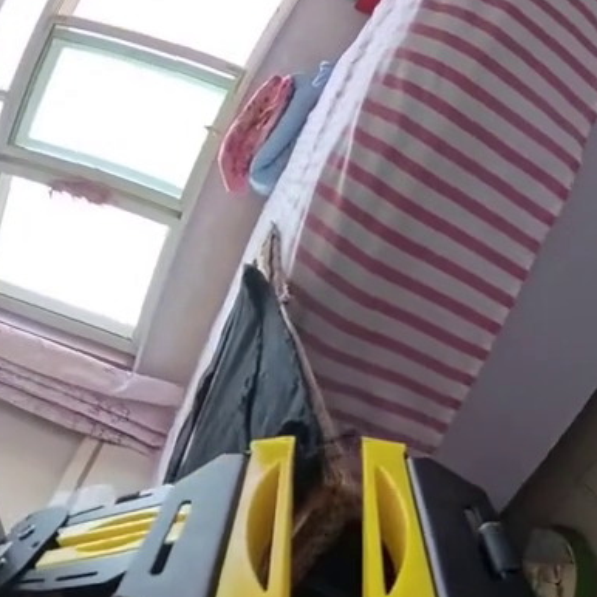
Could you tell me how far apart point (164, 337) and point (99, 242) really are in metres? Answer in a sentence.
That's roughly 1.16 metres.
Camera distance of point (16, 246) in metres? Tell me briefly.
Close to 3.88 metres.
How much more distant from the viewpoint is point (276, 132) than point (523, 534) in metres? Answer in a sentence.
It's 1.97 metres deeper.
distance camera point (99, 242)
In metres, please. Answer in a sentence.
Its depth is about 4.04 metres.
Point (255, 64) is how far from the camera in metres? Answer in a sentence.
I'd estimate 3.61 metres.
